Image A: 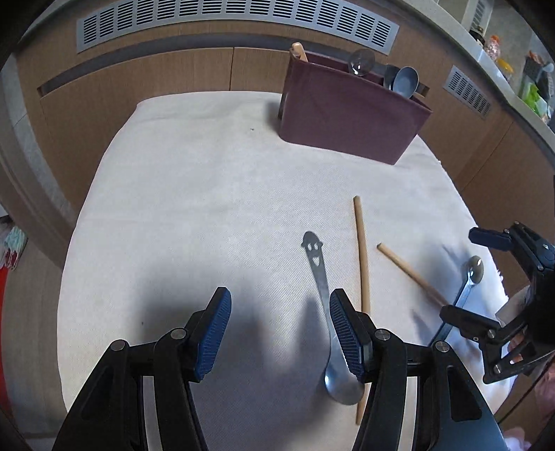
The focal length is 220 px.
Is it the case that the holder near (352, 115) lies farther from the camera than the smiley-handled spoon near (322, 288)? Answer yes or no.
yes
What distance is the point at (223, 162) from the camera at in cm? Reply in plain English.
Looks like 21.0 centimetres.
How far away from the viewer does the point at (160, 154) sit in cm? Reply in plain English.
Depth: 20.6 centimetres.
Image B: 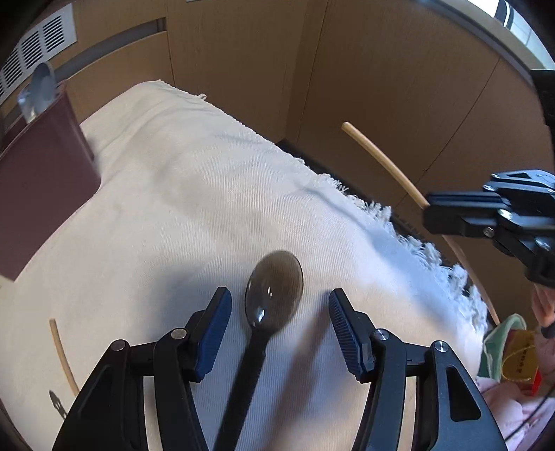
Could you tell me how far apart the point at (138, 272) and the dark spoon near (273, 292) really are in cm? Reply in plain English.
Approximately 9.4 centimetres.
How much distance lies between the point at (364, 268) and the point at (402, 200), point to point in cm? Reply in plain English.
approx 65.8 centimetres
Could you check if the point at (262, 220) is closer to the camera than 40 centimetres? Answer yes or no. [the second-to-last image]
yes
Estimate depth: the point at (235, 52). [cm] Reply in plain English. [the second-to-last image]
Approximately 27.4 centimetres.
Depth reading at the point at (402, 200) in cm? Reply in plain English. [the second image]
It's 66.5 centimetres away.
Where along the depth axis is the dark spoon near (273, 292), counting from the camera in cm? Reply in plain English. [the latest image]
Maybe 12.3 centimetres.
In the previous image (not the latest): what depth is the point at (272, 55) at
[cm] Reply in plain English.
Its depth is about 29.0 centimetres.
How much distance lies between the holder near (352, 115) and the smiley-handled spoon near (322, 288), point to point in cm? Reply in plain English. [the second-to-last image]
19.0 centimetres or so.
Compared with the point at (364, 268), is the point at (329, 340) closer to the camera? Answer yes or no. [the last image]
yes
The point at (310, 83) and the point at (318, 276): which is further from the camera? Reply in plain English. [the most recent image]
The point at (310, 83) is the farther one.
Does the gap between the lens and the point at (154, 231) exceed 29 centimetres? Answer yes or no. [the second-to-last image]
no
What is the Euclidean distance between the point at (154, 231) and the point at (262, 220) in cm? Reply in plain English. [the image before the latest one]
About 9.0 centimetres apart.
